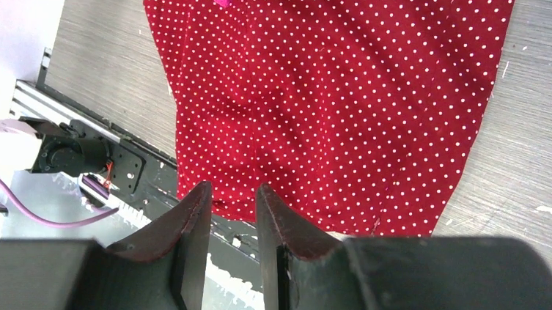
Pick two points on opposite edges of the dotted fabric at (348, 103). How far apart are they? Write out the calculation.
Actual span ≈ 38.2 cm
Endpoints: (177, 103), (486, 103)
Span in the image = 486 - 177 = 309 px
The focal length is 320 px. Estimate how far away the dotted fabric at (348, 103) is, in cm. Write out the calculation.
Distance = focal length * actual span / span in the image = 320 * 38.2 / 309 = 39.6 cm
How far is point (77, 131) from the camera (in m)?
0.601
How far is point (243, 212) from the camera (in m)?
0.432
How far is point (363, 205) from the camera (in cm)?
37.1
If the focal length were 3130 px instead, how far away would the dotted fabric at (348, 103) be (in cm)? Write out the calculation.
Distance = focal length * actual span / span in the image = 3130 * 38.2 / 309 = 386.9 cm
